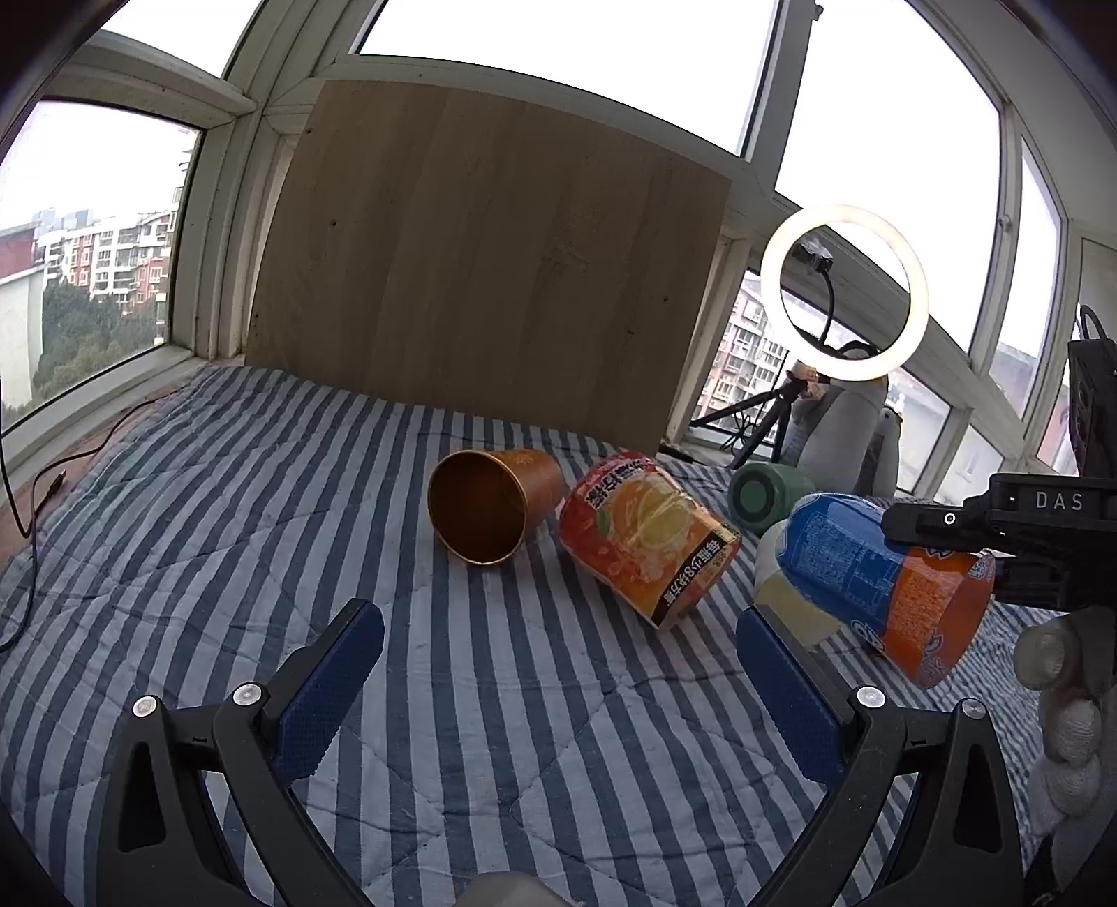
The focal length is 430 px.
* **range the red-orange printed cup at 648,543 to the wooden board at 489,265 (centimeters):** 36.1
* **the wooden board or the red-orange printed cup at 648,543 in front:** red-orange printed cup
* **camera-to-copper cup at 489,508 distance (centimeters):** 30.2
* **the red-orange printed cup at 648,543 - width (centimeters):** 10.1
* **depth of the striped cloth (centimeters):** 18.2
